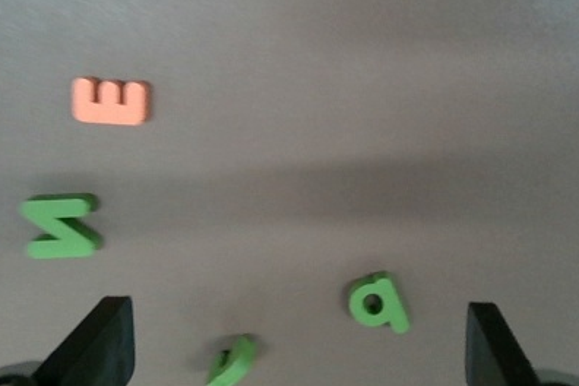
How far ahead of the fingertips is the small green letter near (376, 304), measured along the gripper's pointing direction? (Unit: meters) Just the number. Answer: 0.124
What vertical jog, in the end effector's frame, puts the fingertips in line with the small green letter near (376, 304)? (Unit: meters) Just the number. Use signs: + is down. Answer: 0.047
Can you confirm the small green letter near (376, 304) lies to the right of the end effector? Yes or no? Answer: Yes.
